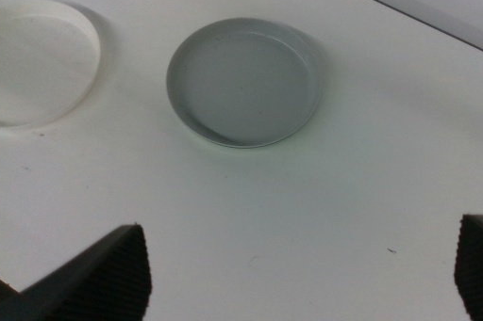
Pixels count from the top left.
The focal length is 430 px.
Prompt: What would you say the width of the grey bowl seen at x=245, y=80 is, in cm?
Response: 18.6 centimeters

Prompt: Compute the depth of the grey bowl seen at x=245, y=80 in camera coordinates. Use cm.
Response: 52.4 centimeters

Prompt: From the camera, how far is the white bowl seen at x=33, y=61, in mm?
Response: 516 millimeters

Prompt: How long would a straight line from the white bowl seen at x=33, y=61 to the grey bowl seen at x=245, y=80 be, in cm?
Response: 25.5 centimeters

